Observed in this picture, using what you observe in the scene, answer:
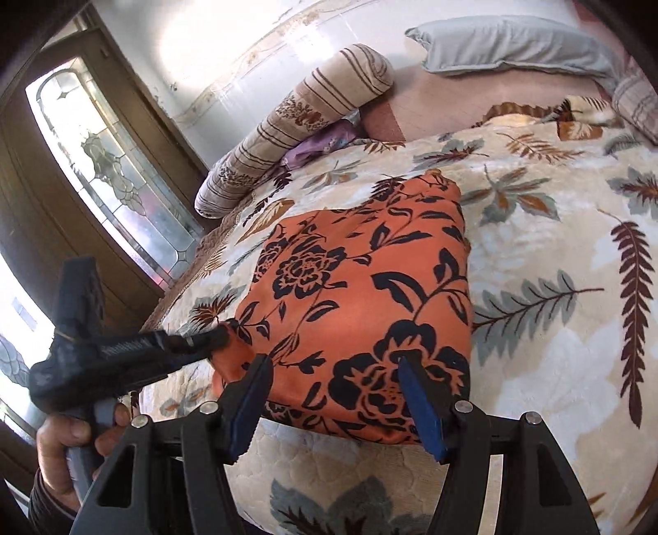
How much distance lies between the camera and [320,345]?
0.16m

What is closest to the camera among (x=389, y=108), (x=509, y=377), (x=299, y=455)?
(x=509, y=377)

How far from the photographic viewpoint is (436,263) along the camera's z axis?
15.5 centimetres

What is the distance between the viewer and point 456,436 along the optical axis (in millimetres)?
64

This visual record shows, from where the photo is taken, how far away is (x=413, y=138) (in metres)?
0.53

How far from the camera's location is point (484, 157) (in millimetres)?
336

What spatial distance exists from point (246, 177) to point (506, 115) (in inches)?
28.23

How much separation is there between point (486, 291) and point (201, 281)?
547 mm

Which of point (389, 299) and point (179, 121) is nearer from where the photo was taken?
point (389, 299)

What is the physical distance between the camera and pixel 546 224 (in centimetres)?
19.8

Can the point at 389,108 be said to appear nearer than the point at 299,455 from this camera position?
No

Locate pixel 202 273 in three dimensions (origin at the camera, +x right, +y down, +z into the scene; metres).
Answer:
(-0.323, -0.039, 0.560)

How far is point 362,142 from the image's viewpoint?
580 millimetres

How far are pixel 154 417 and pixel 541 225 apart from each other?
0.59 meters

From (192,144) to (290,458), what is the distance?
135.7 centimetres

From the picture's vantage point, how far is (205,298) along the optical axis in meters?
0.44

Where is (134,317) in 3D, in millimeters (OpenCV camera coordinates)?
(-772, 106, 753)
